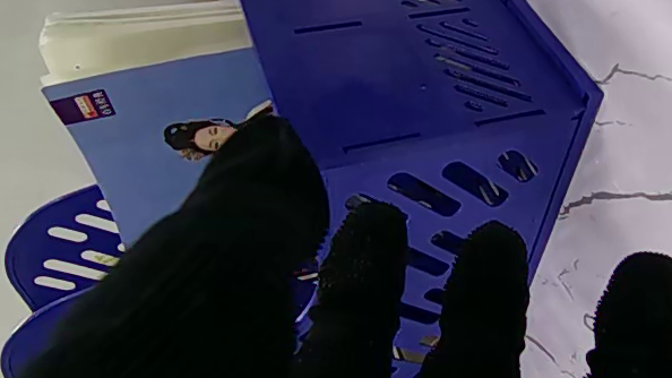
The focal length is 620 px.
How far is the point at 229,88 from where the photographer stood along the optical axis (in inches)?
12.31

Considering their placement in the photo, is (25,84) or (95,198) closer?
(95,198)

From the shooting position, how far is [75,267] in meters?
0.478

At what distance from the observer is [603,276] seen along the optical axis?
0.265 meters

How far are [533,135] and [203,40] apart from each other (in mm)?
155

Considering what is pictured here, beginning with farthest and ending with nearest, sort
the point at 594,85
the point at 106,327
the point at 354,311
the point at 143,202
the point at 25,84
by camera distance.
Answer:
the point at 25,84
the point at 143,202
the point at 594,85
the point at 354,311
the point at 106,327

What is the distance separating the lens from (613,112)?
235 mm

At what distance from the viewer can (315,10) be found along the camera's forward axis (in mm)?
294

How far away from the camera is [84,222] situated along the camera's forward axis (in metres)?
0.453

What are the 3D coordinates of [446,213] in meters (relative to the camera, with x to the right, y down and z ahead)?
(0.050, 0.011, 0.275)

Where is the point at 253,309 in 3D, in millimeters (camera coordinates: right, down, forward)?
(-8, 13, 69)

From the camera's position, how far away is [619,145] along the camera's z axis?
235 millimetres

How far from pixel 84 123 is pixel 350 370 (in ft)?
0.761

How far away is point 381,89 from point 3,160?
768mm

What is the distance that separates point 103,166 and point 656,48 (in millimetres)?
268

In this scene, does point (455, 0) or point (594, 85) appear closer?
point (594, 85)

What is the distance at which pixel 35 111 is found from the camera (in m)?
0.952
